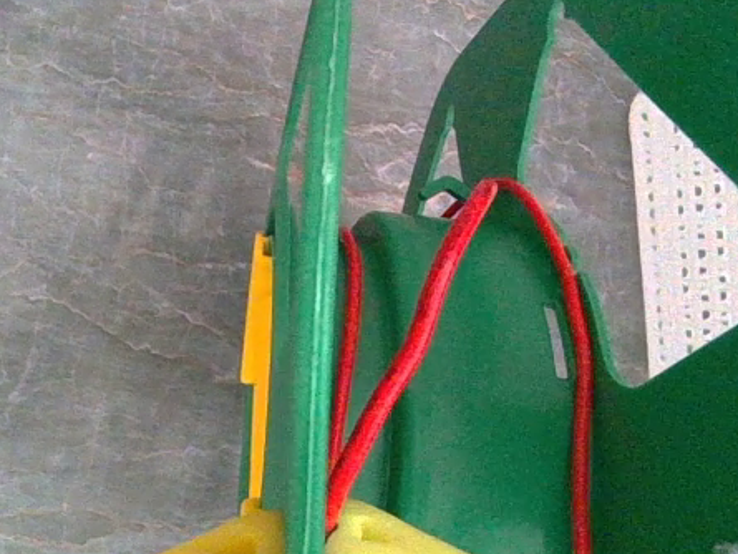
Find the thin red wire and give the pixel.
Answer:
(420, 347)

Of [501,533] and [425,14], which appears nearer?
[501,533]

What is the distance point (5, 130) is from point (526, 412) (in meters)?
0.242

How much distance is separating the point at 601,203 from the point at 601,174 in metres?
0.016

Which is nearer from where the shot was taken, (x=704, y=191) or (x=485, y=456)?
(x=485, y=456)

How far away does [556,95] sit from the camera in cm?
37.8

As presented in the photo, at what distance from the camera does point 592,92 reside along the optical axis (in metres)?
0.389

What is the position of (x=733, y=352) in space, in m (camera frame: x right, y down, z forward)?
(0.054, 0.011, 0.102)

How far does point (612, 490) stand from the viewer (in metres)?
0.124

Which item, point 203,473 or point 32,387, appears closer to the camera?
point 32,387

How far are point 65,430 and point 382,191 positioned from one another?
0.619 ft

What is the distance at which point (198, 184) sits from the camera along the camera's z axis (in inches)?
11.63

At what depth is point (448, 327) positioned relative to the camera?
128 mm

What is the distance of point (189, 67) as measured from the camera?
11.52 inches

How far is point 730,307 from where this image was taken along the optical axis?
34.2cm

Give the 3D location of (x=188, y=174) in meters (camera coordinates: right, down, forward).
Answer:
(-0.083, -0.047, 0.293)

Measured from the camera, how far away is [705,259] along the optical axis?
351 mm

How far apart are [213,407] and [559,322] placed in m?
0.204
